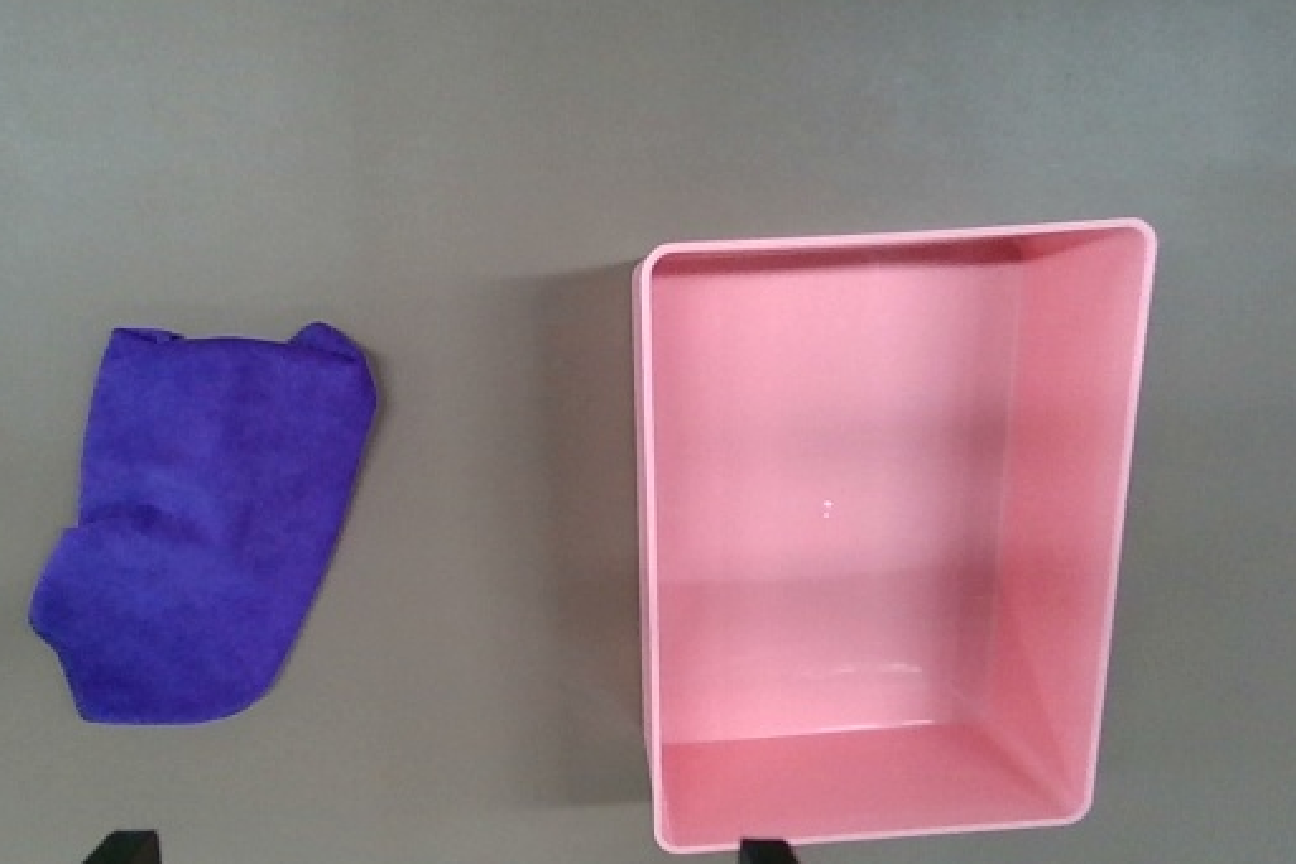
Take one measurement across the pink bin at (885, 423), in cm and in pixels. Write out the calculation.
Physical size: about 32.9 cm
Opposite edges: (893, 236), (907, 832)
Apparent size = sqrt((907 - 893)^2 + (832 - 236)^2) = 596 px
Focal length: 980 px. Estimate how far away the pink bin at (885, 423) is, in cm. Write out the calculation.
Distance = focal length * physical size / apparent size = 980 * 32.9 / 596 = 54.1 cm
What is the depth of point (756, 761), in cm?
59.6
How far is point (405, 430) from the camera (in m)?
0.56
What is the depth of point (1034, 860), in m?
0.66
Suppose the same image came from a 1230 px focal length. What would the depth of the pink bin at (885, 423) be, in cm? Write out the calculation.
Distance = focal length * physical size / apparent size = 1230 * 32.9 / 596 = 67.9 cm
